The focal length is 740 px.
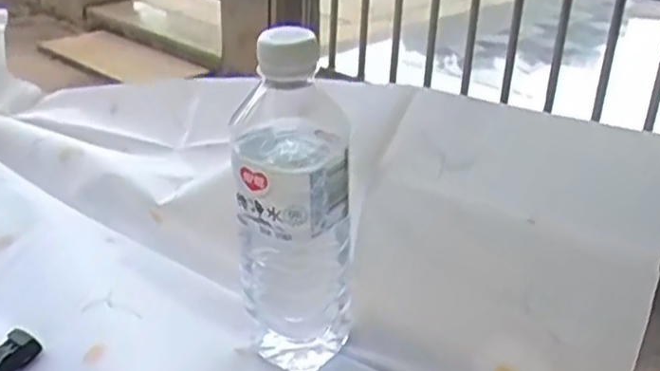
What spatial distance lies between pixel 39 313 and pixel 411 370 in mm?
256

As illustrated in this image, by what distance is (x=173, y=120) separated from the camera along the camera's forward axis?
0.70m

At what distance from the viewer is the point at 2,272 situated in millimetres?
548

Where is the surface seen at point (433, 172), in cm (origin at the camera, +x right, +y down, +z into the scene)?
(6.5, -0.8, 46.4)

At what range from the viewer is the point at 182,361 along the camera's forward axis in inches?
18.16

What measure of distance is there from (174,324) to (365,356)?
0.423ft

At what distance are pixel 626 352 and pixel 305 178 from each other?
0.19m

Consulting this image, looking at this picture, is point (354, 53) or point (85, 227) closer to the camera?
point (85, 227)

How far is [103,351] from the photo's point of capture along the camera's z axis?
0.45 meters

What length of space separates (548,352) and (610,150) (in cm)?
12.4

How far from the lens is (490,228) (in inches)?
17.22

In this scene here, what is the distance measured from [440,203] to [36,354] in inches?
10.86

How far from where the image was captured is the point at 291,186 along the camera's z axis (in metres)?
0.40

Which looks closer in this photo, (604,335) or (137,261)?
(604,335)

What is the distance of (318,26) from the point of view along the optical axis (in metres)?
2.36

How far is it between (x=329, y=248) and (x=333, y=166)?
0.08m

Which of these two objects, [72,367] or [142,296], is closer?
[72,367]

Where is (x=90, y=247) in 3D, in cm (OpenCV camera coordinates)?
(-18.1, 4.7, 55.3)

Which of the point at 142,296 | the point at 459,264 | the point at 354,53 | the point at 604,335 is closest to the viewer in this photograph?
the point at 604,335

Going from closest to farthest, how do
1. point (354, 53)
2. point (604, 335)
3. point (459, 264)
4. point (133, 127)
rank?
point (604, 335)
point (459, 264)
point (133, 127)
point (354, 53)

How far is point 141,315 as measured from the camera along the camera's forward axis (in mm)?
488

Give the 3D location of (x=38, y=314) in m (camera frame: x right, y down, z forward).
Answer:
(-0.200, 0.089, 0.502)

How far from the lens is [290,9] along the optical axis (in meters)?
2.34
